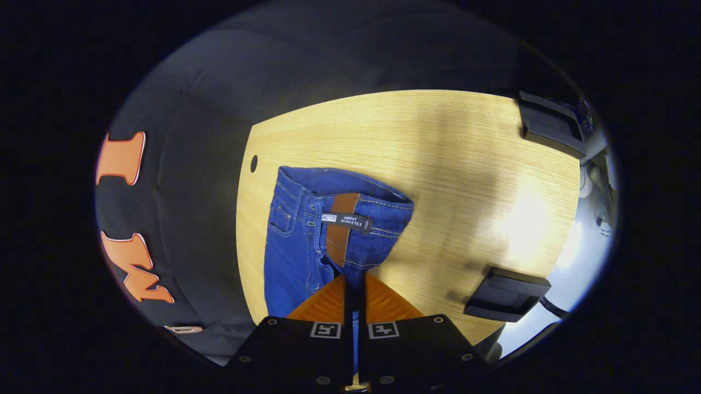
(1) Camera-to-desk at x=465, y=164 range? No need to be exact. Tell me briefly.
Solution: Roughly 14 cm from the viewpoint.
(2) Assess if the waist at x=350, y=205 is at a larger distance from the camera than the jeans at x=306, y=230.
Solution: No.
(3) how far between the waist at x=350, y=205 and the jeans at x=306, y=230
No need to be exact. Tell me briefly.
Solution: Best guess: 13 cm.
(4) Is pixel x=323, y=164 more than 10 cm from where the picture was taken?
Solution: Yes.
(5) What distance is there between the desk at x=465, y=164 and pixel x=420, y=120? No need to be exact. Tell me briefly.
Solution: Somewhere around 8 cm.
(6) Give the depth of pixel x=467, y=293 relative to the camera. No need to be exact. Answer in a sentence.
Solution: That's 13 cm.
